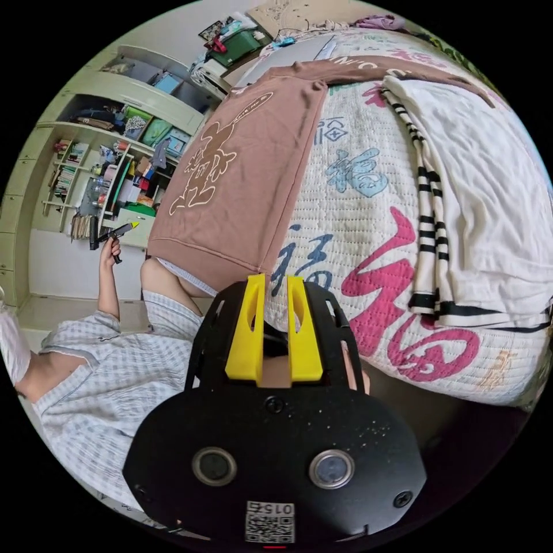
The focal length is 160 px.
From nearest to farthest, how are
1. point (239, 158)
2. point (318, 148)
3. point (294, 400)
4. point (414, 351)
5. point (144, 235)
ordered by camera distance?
point (294, 400), point (414, 351), point (318, 148), point (239, 158), point (144, 235)

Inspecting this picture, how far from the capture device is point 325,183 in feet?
0.811

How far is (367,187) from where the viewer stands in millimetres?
199

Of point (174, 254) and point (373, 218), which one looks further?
point (174, 254)

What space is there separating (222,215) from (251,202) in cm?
9.3

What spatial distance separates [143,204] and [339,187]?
10.289 ft

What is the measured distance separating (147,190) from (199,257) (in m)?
3.052

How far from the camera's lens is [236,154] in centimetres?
36.4

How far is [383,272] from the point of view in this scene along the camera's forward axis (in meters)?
0.186

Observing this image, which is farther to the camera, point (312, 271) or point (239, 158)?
point (239, 158)

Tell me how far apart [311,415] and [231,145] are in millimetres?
596

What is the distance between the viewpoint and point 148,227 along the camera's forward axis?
6.940ft

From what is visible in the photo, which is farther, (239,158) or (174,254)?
(174,254)

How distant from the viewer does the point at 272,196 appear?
292 millimetres

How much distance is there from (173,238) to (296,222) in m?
0.481

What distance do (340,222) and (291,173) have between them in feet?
0.460

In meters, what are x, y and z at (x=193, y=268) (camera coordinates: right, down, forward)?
(-0.248, -0.038, 0.446)

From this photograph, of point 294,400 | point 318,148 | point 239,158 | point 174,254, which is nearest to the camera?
point 294,400

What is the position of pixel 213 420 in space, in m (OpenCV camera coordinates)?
(-0.021, 0.045, 0.039)

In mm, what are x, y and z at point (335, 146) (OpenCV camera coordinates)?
(112, -257, 236)

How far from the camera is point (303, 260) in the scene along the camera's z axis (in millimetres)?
260

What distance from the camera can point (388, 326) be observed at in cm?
18.4

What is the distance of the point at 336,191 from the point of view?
23.4cm
